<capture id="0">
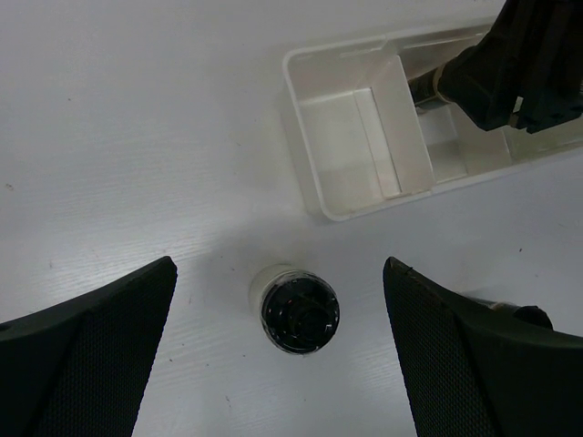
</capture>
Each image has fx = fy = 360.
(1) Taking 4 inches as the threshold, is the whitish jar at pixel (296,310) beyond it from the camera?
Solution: Yes.
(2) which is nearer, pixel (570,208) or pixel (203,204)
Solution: Pixel (203,204).
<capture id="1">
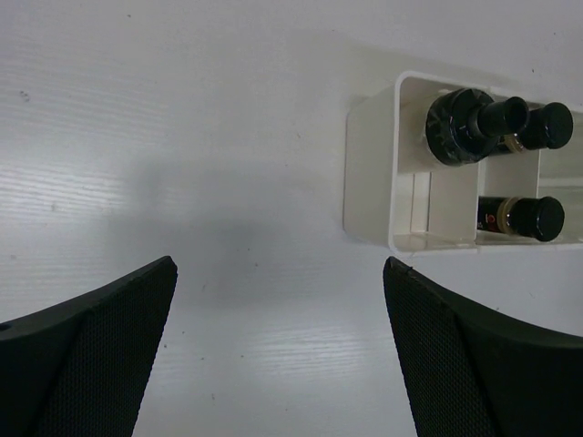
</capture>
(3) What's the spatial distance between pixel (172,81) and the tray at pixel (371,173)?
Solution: 7.1 inches.
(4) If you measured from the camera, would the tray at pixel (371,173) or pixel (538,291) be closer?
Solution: The tray at pixel (371,173).
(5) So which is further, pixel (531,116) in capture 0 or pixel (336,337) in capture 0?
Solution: Pixel (336,337) in capture 0.
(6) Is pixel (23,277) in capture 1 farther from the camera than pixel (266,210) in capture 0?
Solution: No.
